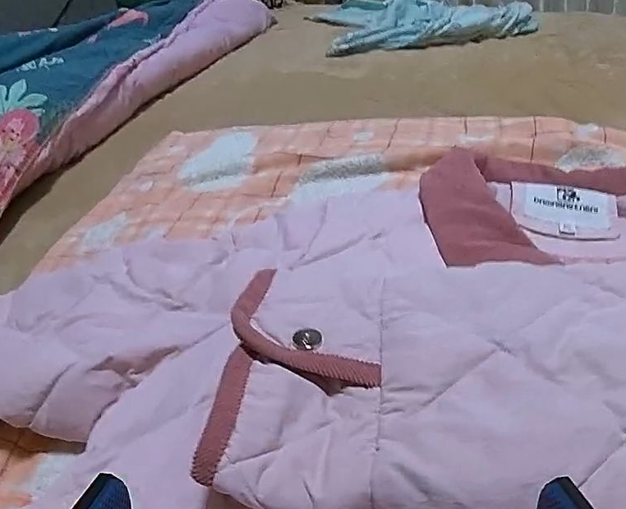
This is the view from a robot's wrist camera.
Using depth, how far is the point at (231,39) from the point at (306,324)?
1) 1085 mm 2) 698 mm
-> 1)
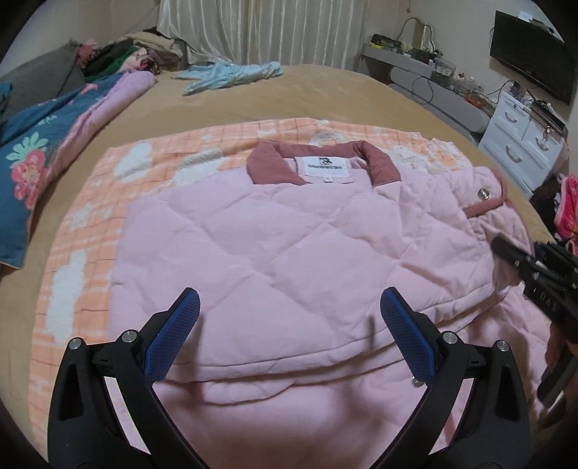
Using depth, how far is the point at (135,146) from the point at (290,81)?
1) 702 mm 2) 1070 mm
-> 1)
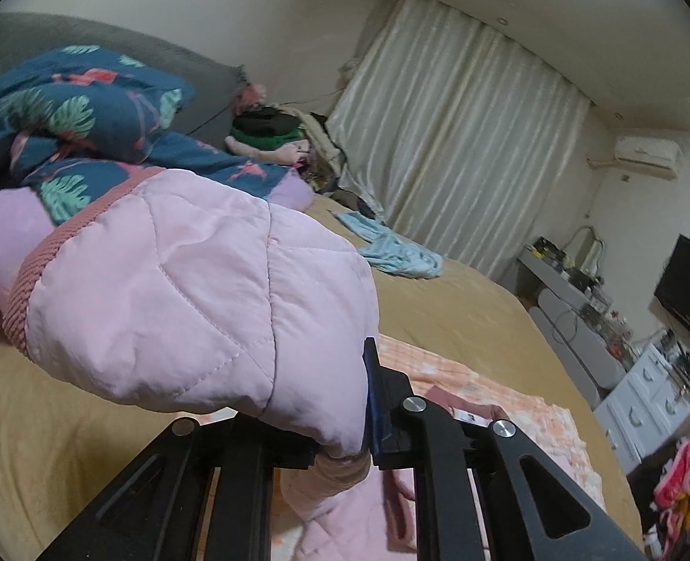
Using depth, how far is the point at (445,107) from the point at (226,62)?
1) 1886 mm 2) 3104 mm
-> 1)
